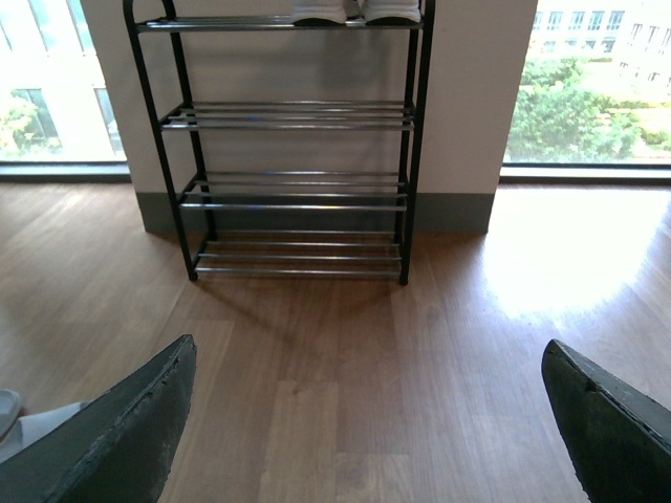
How far off is the spot at (474,407) from whoever took this picture? 68.9 centimetres
Is the distance from the camera to the spot at (587,413) smaller than the distance from the camera to the spot at (199,84)? Return a boolean. true
How far does the camera sit from the spot at (132,366)? 76.6 centimetres
Depth to the spot at (609,308), please. 89.2 centimetres
